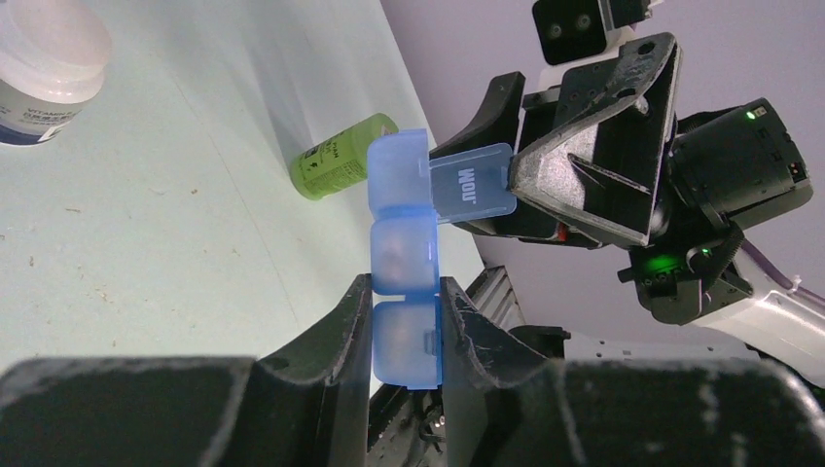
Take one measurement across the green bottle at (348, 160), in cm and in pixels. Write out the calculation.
True span ≈ 4.7 cm
Edges: (335, 136), (360, 181)
Span in pixels = √((360 − 335)² + (181 − 136)²) = 51 px
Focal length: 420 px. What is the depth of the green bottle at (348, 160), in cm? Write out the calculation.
Depth = focal length × true span ÷ span in pixels = 420 × 4.7 ÷ 51 = 38.7 cm
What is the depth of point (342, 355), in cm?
8.0
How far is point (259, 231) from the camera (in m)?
0.362
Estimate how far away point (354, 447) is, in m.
0.085
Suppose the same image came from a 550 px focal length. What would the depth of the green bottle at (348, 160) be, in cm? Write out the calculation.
Depth = focal length × true span ÷ span in pixels = 550 × 4.7 ÷ 51 = 50.7 cm
